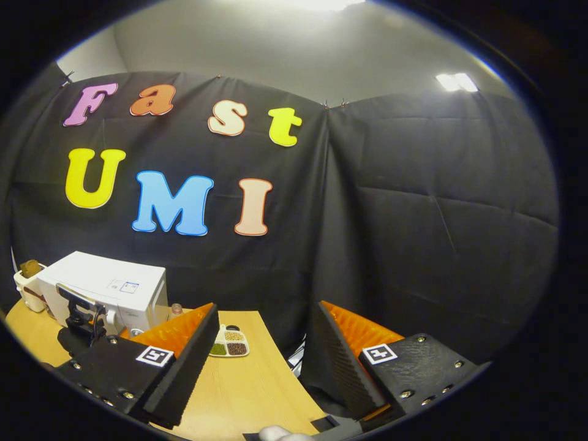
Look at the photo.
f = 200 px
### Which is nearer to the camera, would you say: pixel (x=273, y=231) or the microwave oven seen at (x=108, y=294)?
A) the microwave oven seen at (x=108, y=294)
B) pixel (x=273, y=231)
A

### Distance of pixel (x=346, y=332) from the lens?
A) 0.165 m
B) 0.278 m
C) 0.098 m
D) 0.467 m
C

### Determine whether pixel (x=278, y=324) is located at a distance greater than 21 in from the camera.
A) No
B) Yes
B

